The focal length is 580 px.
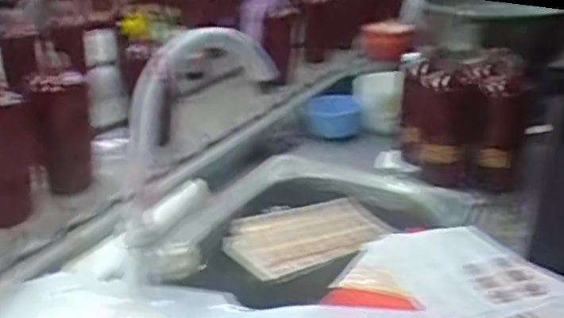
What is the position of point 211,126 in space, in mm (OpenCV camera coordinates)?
(-136, -62, 1121)

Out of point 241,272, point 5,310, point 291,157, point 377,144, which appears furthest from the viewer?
point 377,144

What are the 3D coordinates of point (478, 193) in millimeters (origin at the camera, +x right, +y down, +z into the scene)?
(304, 53, 896)

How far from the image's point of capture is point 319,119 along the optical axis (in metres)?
1.098

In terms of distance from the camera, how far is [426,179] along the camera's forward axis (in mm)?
972

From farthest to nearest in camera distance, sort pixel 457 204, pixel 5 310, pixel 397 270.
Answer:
pixel 457 204
pixel 397 270
pixel 5 310

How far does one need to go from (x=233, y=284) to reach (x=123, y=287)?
0.145m

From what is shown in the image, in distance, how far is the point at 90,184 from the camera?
828mm

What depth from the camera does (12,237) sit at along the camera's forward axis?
2.302ft

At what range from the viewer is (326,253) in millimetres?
820

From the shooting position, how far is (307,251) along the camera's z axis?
81.5 centimetres

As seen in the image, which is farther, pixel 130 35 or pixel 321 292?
pixel 130 35

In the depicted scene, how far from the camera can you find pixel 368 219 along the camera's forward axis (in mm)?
914

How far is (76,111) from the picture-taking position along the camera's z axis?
2.597 ft

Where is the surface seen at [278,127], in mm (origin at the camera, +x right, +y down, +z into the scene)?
(-6, -56, 1038)

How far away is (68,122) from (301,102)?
17.82 inches

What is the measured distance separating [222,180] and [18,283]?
0.442 metres

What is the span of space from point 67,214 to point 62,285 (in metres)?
0.173

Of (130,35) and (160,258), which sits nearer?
(160,258)

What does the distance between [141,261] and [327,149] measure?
52.4cm

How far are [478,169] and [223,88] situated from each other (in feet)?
1.593

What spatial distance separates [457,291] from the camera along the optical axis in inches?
25.57

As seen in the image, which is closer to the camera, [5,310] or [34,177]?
[5,310]
